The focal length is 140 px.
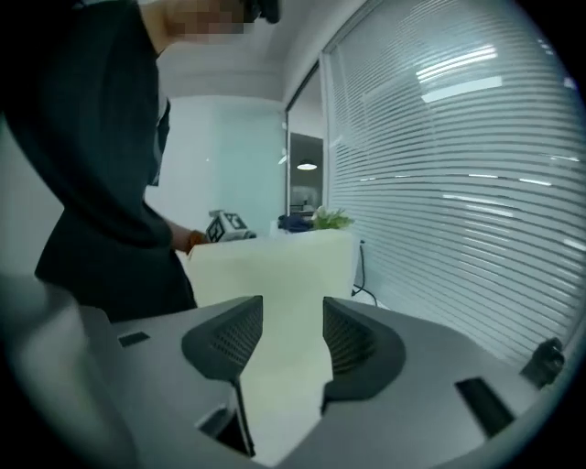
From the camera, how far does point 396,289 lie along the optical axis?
0.436 meters

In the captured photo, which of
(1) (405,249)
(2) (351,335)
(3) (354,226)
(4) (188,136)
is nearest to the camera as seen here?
(2) (351,335)

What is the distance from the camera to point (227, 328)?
6.3cm

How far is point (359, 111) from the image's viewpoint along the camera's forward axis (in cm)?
50.6

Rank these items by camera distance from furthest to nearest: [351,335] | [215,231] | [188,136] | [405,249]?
1. [188,136]
2. [405,249]
3. [215,231]
4. [351,335]

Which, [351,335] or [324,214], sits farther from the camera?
[324,214]

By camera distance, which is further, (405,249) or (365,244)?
(365,244)

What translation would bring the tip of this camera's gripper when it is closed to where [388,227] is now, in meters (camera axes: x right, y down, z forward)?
(0.377, -0.070, 0.370)

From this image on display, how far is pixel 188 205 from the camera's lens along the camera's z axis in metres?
1.329

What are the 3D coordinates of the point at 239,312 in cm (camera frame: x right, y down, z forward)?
(-3.5, 5.2, 7.7)

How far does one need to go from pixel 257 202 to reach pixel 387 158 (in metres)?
1.405

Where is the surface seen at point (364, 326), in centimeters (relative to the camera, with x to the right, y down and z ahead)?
(3.9, 5.2, 6.2)

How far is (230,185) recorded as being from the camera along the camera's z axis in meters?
1.452

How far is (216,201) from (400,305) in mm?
1756

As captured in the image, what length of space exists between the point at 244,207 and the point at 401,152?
1519 millimetres

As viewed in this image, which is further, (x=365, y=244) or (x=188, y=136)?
(x=188, y=136)

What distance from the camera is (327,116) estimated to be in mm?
718

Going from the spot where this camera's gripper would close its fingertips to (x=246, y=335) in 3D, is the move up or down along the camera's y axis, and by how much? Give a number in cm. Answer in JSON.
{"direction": "down", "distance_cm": 2.3}

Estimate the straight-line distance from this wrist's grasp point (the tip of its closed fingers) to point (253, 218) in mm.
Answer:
1597

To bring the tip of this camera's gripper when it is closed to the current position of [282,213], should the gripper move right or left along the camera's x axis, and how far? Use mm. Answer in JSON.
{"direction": "left", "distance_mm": 135}

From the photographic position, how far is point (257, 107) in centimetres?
134.1

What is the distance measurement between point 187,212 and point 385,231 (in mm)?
1804

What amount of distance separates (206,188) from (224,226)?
1.474 m

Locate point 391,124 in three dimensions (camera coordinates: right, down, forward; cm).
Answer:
(37.8, -41.7, 38.4)

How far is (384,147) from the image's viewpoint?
44.3 centimetres

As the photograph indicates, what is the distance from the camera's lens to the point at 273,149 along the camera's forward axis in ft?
5.001

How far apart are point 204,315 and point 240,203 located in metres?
1.620
